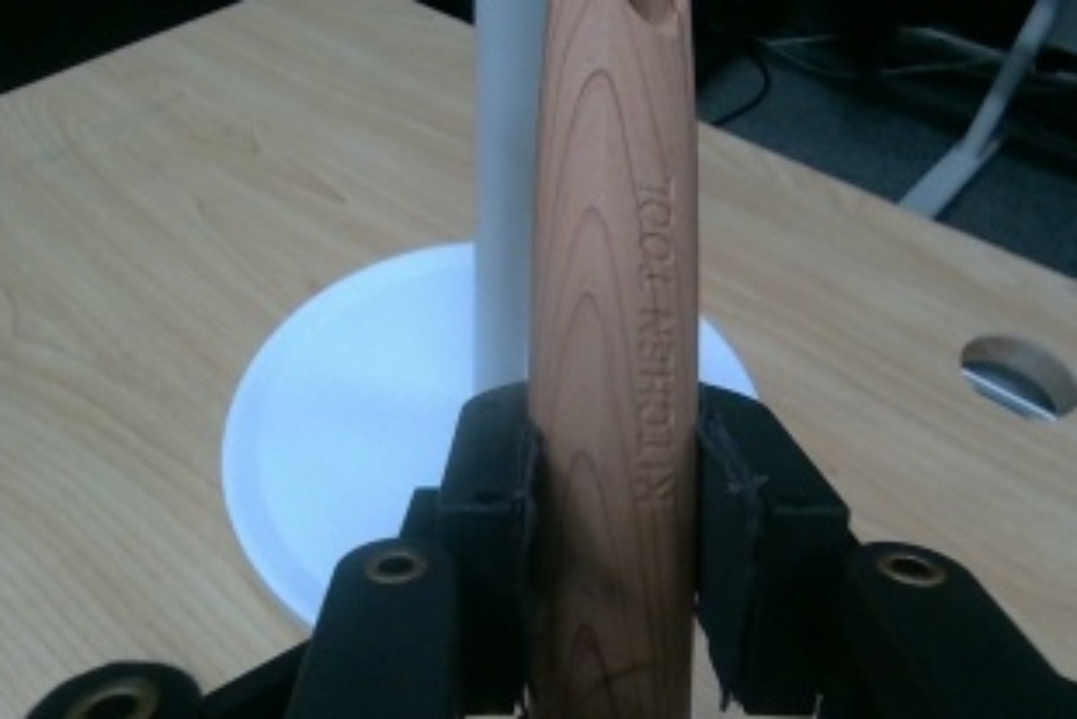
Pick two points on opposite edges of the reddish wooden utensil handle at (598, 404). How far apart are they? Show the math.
Physical size ≈ 2.1 cm
Edges: (529, 404), (696, 404)
Apparent size = 696 − 529 = 167 px
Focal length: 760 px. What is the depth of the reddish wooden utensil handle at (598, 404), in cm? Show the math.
Depth = focal length × physical size ÷ apparent size = 760 × 2.1 ÷ 167 = 9.6 cm
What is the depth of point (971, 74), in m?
1.779
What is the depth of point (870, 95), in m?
1.716
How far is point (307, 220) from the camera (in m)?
0.384
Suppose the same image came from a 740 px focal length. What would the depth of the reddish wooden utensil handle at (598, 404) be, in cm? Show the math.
Depth = focal length × physical size ÷ apparent size = 740 × 2.1 ÷ 167 = 9.3 cm
